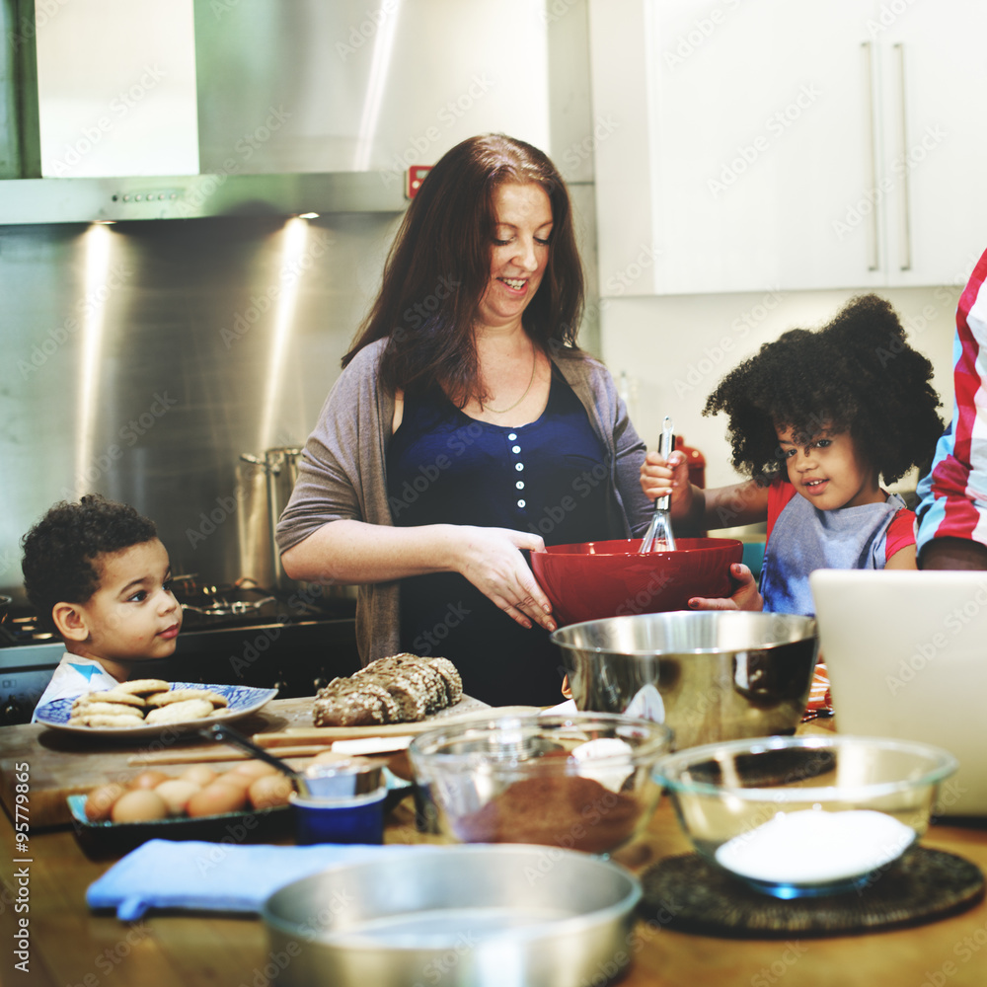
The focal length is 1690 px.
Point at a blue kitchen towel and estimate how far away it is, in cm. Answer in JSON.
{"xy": [216, 873], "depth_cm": 138.7}
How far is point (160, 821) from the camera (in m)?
1.507
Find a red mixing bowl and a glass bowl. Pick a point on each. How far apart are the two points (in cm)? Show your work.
Red mixing bowl: at (632, 575), depth ≈ 189.1 cm
Glass bowl: at (805, 806), depth ≈ 131.1 cm
Offset across the image ≈ 17.5 cm
Depth offset = 189.1 - 131.1 = 58.0 cm
Straight-line distance = √(offset across the image² + depth offset²) = √(17.5² + 58.0²) = 60.6 cm
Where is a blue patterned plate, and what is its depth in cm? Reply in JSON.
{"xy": [226, 714], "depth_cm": 184.8}
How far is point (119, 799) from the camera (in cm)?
152.8
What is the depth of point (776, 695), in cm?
157.4
